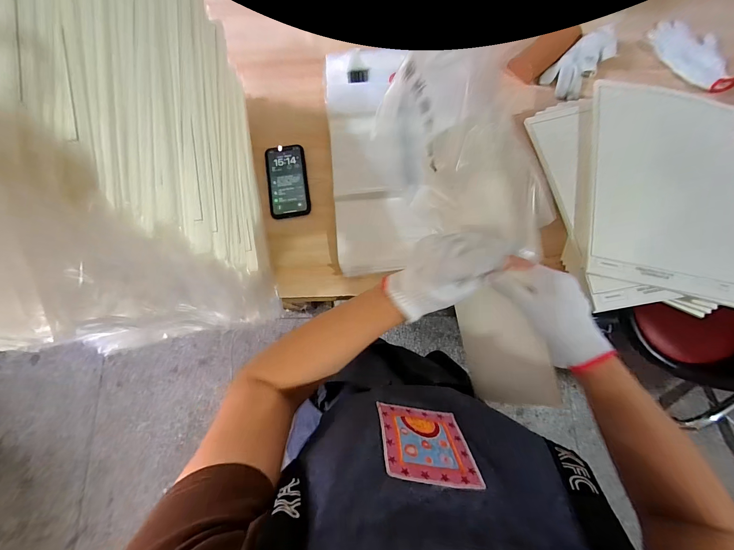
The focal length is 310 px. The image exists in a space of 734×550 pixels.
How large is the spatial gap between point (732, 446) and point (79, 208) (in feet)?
7.082

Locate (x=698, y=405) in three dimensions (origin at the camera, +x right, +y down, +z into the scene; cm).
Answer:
(134.8, 53.3, 126.7)

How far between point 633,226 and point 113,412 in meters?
1.868

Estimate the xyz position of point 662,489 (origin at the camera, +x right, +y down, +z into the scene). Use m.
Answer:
(0.302, 0.219, 0.317)

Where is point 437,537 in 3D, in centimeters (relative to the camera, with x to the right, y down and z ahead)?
(4.3, 16.2, 19.2)

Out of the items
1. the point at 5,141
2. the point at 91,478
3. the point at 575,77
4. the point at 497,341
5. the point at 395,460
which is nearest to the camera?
the point at 5,141

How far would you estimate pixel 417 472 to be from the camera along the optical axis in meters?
0.243

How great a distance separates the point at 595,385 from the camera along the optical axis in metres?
0.350

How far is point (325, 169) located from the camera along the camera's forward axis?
2.090ft

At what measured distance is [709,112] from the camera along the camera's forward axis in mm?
550

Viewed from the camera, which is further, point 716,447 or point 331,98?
point 716,447

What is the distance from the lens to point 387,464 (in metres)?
0.242

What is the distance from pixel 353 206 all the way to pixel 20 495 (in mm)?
1861

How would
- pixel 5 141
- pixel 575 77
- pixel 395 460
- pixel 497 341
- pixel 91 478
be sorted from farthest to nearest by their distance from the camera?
pixel 91 478, pixel 575 77, pixel 497 341, pixel 395 460, pixel 5 141

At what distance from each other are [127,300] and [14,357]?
1.796 meters

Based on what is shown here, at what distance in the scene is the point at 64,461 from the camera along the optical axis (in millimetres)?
1286

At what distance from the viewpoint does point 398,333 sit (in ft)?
4.478

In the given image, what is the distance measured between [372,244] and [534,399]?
1.112 feet

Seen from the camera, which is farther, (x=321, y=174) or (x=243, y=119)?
(x=321, y=174)

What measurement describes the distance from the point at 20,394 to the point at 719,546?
2077 mm

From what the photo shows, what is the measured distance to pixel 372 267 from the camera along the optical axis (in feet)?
1.835

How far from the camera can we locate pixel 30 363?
1.335m

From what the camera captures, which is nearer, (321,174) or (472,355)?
(472,355)
